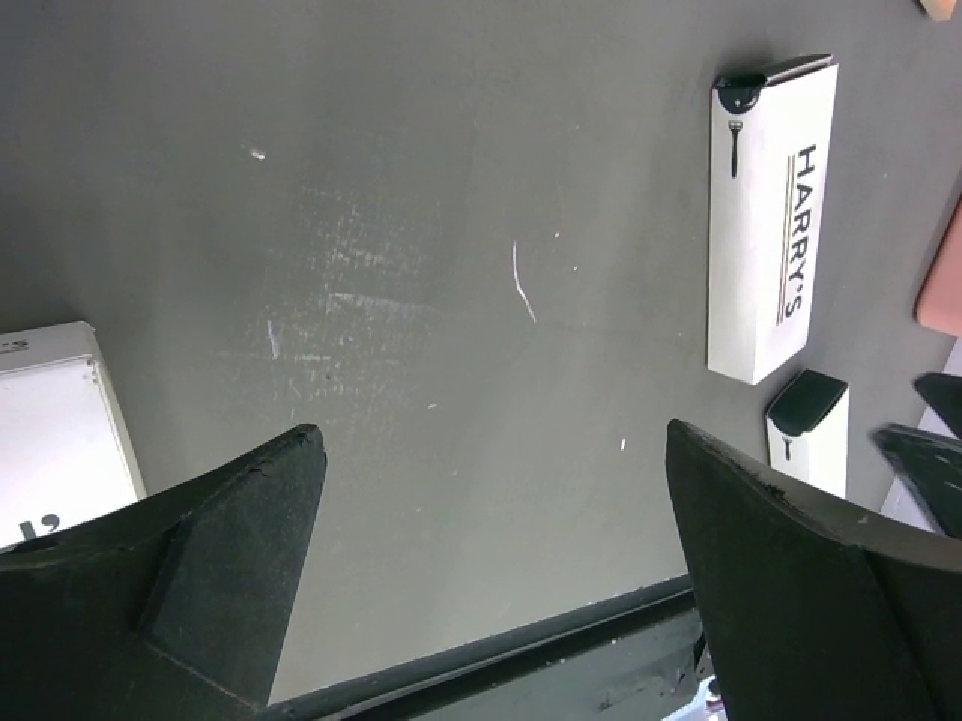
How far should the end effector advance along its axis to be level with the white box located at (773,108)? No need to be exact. 184 mm forward.
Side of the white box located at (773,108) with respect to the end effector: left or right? From what I can see, right.
